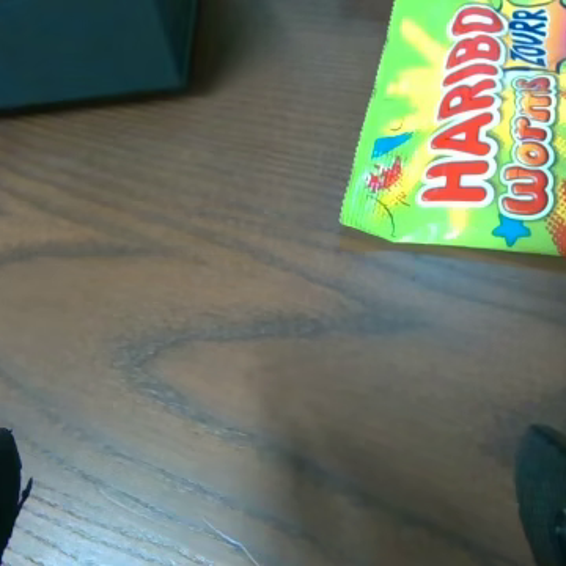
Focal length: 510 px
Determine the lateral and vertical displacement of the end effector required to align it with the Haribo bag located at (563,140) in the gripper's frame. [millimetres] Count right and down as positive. (110, -41)
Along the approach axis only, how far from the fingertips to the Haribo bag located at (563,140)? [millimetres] 118
